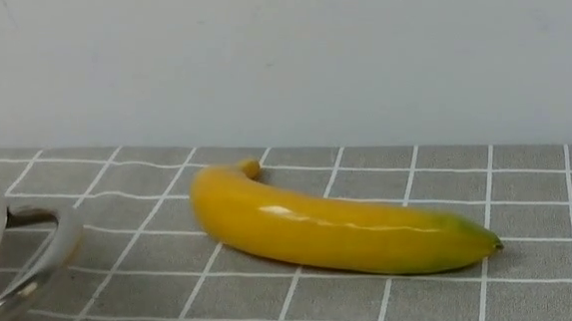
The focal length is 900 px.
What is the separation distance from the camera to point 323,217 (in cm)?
45.9

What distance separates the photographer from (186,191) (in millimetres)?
569

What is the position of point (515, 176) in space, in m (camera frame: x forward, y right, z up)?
(0.543, 0.139, -0.009)

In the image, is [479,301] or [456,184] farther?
[456,184]

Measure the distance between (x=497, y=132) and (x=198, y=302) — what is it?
0.236 m

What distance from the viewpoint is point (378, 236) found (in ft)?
1.463

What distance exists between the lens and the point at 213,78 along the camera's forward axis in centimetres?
60.3

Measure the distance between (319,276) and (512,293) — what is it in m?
0.100

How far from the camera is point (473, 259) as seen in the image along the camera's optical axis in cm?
45.0

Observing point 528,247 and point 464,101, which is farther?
point 464,101

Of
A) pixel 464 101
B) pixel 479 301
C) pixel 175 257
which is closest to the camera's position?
pixel 479 301

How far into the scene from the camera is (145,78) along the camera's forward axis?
0.612 meters

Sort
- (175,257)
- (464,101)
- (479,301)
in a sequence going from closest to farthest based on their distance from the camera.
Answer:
(479,301), (175,257), (464,101)

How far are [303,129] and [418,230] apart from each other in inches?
7.12

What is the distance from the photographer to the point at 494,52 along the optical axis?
0.557 meters

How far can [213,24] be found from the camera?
58.6 cm

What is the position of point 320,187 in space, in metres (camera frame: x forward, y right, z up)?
(0.554, 0.021, -0.016)

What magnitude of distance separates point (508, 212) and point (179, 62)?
0.763ft

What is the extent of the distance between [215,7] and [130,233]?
15.0cm

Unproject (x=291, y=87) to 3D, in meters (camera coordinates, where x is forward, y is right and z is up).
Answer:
(0.595, 0.004, 0.047)

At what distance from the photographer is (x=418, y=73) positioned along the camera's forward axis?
0.573 m

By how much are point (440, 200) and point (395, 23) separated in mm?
115
